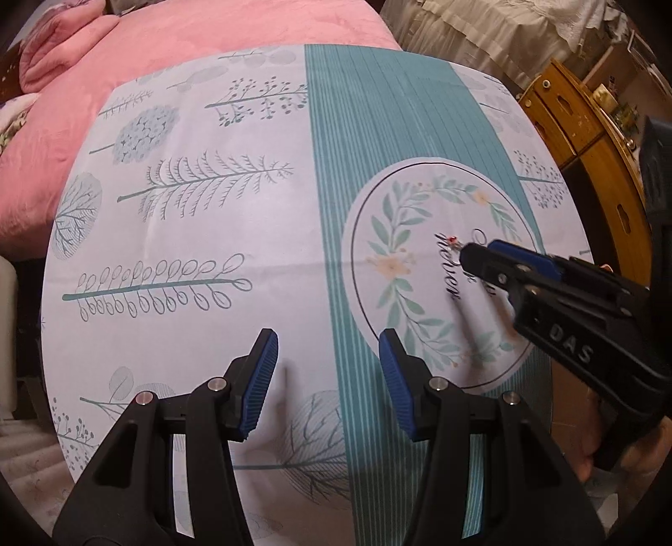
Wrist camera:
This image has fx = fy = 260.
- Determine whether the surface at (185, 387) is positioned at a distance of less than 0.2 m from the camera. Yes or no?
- yes
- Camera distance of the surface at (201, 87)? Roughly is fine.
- Close to 0.22 m.
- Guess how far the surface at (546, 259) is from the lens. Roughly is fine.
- 0.12 m from the camera.
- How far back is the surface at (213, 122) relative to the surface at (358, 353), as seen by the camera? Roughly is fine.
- Something like 0.04 m.
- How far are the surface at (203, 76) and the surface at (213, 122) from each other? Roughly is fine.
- I'd say 0.11 m.
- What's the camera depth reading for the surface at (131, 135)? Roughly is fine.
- About 0.19 m.
